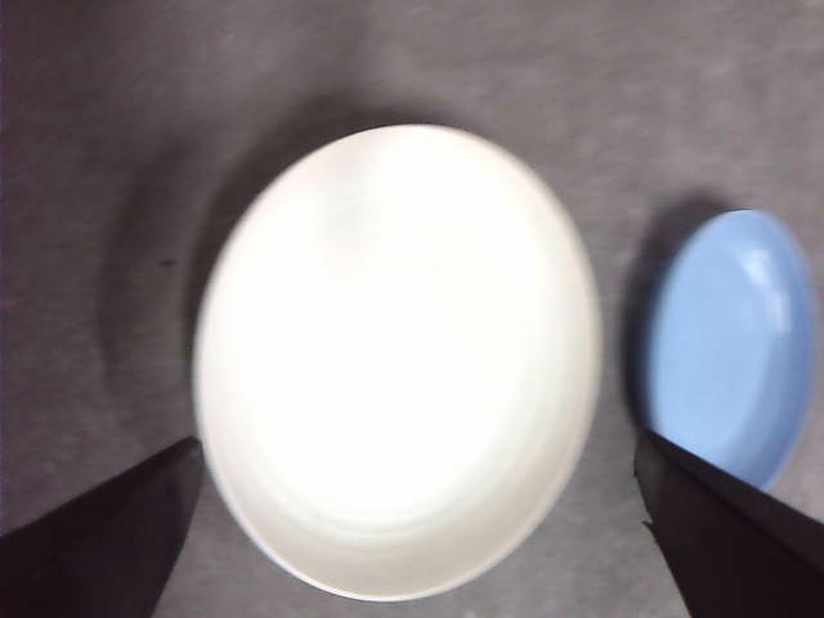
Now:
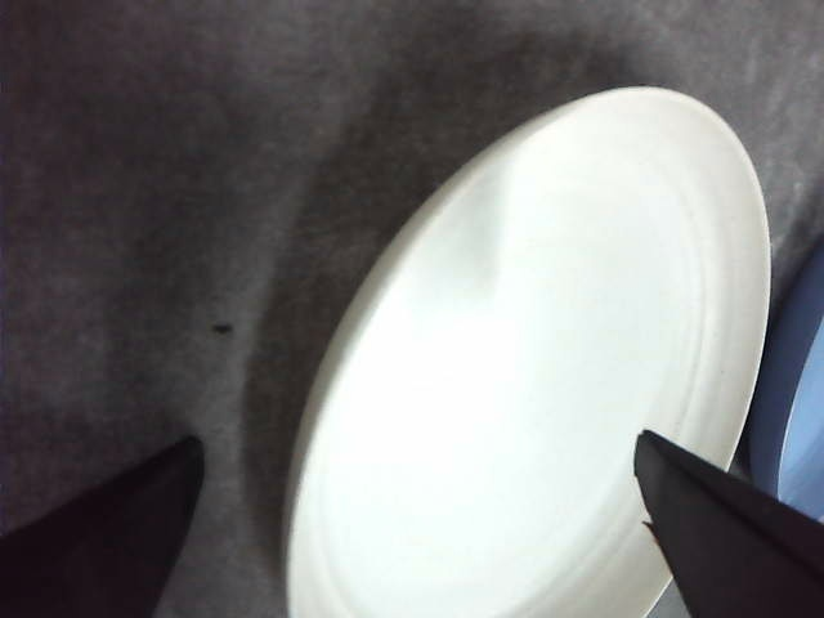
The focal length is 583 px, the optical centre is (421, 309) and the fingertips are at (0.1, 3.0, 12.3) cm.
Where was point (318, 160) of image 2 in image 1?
[224, 172]
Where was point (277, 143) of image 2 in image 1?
[194, 161]
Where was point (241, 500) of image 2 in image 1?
[184, 376]
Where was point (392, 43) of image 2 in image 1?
[267, 114]
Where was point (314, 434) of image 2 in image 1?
[208, 302]
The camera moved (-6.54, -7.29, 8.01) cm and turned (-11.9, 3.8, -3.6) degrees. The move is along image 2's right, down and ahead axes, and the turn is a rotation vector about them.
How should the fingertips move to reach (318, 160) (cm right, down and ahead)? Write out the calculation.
In image 1: (224, 172)
Lens distortion: small
Corrected for the turn = (224, 172) rotated by (11.9, -3.8, 3.6) degrees = (176, 15)
Shift in y = 15 - 160 = -145 px
Pixels from centre = 15 - 309 = -294 px
Depth = (focal length * move down - pixels from centre * move ahead) / shift = (583 * (-7.29) - (-294) * 8.01) / (-145) = (-4250.07 - (-2354.94)) / (-145) = -1895.13 / (-145) = 13.1 cm
Right of the camera = (x - centre x) * depth / focal length = (318 - 421) * 13.1 / 583 = -2.3 cm
Down from the camera = (y - centre y) * depth / focal length = (160 - 309) * 13.1 / 583 = -3.3 cm
Offset = (right, down, depth) - fingertips = (-2.3, -3.3, 13.1) - (0.1, 3.0, 12.3) = (-2.4, -6.3, 0.8) cm
Between the fingers? no
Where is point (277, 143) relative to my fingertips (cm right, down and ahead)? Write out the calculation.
In image 1: (194, 161)
Lens distortion: small
Corrected for the turn = (194, 161) rotated by (11.9, -3.8, 3.6) degrees = (142, -2)
Shift in y = -2 - 143 = -145 px
Pixels from centre = -2 - 309 = -311 px
Depth = (focal length * move down - pixels from centre * move ahead) / shift = (583 * (-7.29) - (-311) * 8.01) / (-145) = (-4250.07 - (-2491.11)) / (-145) = -1758.96 / (-145) = 12.1 cm
Right of the camera = (x - centre x) * depth / focal length = (277 - 421) * 12.1 / 583 = -3.0 cm
Down from the camera = (y - centre y) * depth / focal length = (143 - 309) * 12.1 / 583 = -3.4 cm
Offset = (right, down, depth) - fingertips = (-3.0, -3.4, 12.1) - (0.1, 3.0, 12.3) = (-3.1, -6.4, -0.2) cm
Between the fingers? no
